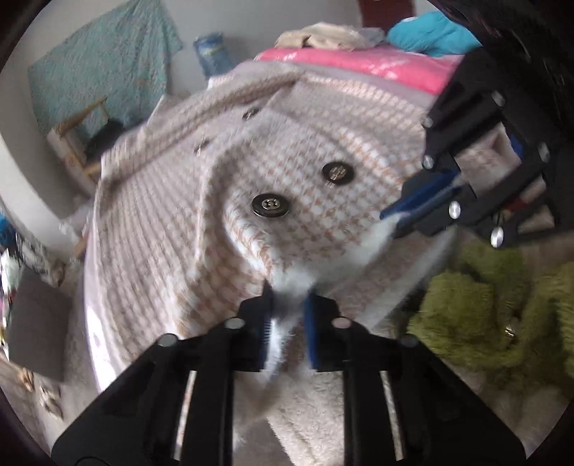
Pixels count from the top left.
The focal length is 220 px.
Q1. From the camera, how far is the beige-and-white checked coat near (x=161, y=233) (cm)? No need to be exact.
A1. 16 cm

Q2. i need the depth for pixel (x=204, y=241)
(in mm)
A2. 141 mm

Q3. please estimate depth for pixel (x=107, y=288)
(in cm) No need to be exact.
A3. 13 cm

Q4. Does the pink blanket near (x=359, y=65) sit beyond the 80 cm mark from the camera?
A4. Nope

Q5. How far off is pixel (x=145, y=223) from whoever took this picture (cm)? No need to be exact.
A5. 18 cm

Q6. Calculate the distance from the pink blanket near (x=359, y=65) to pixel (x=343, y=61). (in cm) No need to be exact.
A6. 5 cm

